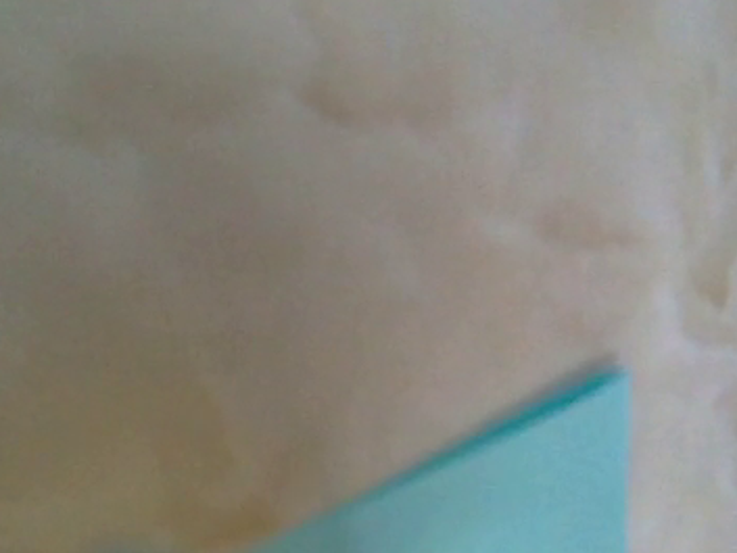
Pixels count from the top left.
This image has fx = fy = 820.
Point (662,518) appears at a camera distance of 0.138 metres.
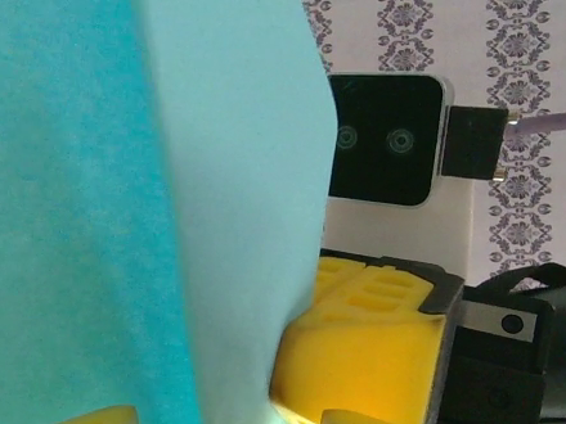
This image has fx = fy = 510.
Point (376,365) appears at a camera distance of 0.102 metres.
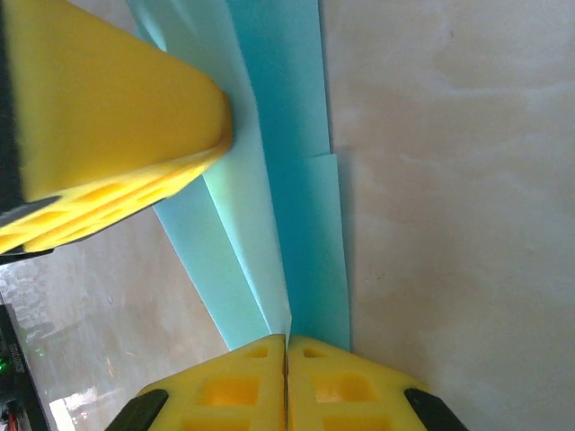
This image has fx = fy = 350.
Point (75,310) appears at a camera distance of 0.229 metres.
